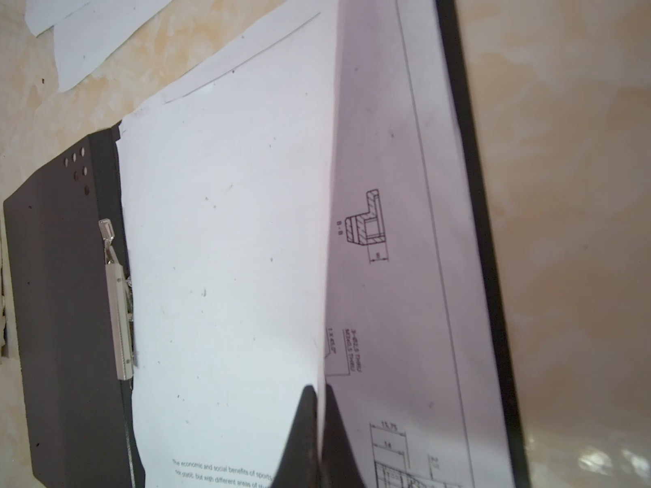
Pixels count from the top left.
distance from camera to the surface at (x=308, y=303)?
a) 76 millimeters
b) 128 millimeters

b)

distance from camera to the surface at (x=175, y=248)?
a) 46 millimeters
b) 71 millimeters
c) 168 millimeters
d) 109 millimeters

c)

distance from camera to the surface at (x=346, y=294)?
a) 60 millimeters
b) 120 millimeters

b)

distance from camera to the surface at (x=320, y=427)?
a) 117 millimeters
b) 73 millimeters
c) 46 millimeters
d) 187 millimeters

b)

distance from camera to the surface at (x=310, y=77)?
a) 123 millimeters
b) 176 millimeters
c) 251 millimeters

a)

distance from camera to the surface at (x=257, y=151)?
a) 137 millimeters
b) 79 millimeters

a)

